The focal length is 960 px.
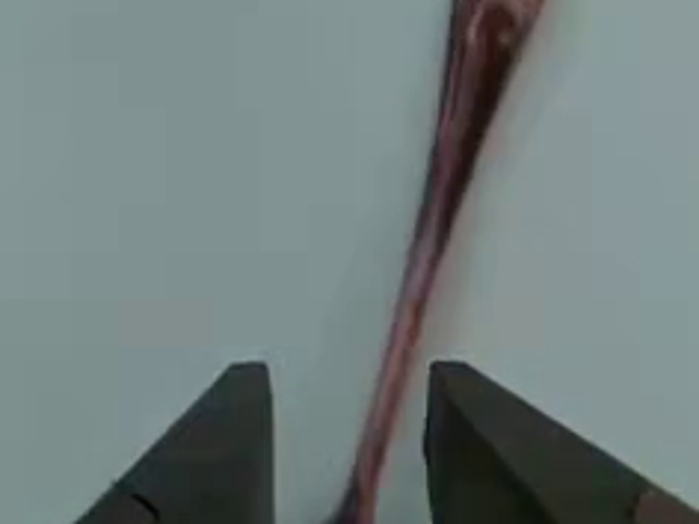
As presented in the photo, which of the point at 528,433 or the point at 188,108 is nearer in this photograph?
the point at 528,433

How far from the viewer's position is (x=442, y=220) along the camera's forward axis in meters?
0.203

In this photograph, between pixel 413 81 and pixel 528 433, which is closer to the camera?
pixel 528 433

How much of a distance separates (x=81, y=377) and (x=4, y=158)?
0.053m

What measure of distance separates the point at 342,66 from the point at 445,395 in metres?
0.126

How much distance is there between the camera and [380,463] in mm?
195

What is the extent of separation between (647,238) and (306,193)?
0.071 meters

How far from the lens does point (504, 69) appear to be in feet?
0.682

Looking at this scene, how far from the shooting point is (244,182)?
20.6 cm

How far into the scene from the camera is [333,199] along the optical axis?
0.675 ft

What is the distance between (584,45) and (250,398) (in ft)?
0.478

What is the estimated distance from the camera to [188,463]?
0.076 m

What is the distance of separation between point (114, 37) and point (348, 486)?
0.112 metres

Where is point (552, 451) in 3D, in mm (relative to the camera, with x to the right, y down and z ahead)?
(17, 16, 84)

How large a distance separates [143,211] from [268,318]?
0.036 m

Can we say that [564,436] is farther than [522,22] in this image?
No

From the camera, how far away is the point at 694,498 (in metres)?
0.195

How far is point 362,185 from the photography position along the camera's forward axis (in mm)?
206

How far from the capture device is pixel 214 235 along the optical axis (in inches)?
8.04

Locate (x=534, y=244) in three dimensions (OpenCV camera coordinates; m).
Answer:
(0.038, -0.004, 0.204)

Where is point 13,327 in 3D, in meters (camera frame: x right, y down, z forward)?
(-0.073, 0.014, 0.200)
